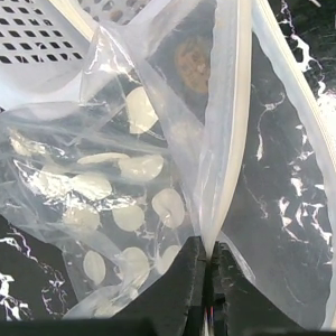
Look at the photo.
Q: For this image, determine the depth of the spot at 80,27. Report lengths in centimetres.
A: Estimated at 32 cm.
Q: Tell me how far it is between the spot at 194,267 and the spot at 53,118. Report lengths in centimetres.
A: Estimated: 16 cm.
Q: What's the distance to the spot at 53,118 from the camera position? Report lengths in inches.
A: 10 in or so.
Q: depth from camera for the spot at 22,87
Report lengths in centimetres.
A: It's roughly 25 cm from the lens.
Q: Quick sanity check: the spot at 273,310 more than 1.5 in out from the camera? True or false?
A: true
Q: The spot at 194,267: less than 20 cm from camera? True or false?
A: true
